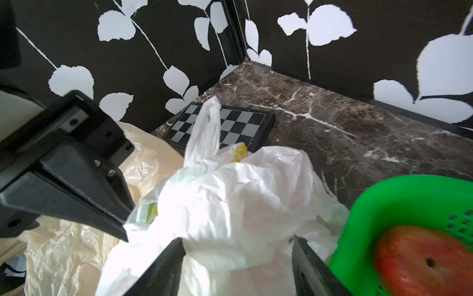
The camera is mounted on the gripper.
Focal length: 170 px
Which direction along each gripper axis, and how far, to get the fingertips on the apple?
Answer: right 154 millimetres, down 52 millimetres, forward 26 millimetres
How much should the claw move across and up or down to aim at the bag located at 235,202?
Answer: left 4 millimetres, up 18 millimetres
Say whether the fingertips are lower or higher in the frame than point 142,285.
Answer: higher
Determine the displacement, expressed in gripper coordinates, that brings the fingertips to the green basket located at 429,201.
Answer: right 178 millimetres, down 20 millimetres, forward 59 millimetres
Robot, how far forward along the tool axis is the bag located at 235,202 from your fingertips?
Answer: 14 millimetres
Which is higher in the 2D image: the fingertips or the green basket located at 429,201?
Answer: the green basket located at 429,201
